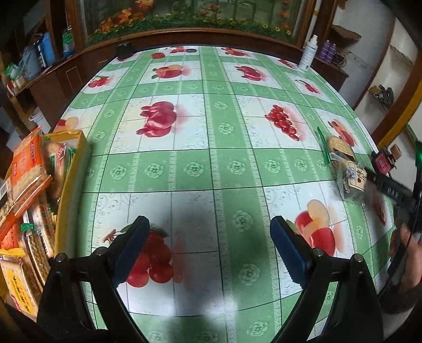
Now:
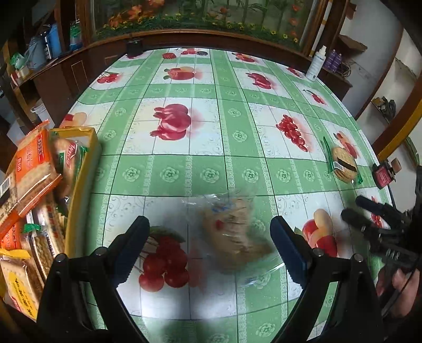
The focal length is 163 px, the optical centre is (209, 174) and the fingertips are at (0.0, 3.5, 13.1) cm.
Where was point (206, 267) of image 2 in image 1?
[191, 262]
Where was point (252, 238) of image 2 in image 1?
[239, 232]
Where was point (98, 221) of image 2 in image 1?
[88, 219]
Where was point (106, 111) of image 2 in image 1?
[96, 114]
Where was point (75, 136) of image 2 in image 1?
[65, 139]
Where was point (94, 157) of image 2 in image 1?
[83, 158]
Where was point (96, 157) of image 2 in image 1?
[86, 158]
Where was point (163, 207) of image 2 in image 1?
[148, 203]
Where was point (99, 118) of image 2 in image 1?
[90, 121]
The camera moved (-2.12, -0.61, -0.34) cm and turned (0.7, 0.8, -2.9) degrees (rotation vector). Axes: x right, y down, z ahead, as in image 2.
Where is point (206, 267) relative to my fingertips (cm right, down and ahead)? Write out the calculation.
Same point in image 1: (191, 262)
Lens distortion: too large to triangulate
Depth by eye ≈ 14.1 cm
Right of the camera ≈ -0.3 cm
Down from the camera ≈ 9.2 cm
From the fingertips = (right, down, depth) − fingertips = (-0.3, 9.2, 14.1) − (0.0, 3.5, 13.1) = (-0.3, 5.7, 1.0) cm
Would closing now pinch that exact spot? no
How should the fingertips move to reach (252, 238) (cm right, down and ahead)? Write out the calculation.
Same point in image 1: (239, 232)
Lens distortion: too large to triangulate
Depth by eye ≈ 16.1 cm
Right of the camera ≈ 4.7 cm
Down from the camera ≈ 6.9 cm
From the fingertips = (right, down, depth) − fingertips = (4.7, 6.9, 16.1) − (0.0, 3.5, 13.1) = (4.7, 3.4, 3.0) cm
Would closing now pinch that exact spot? no
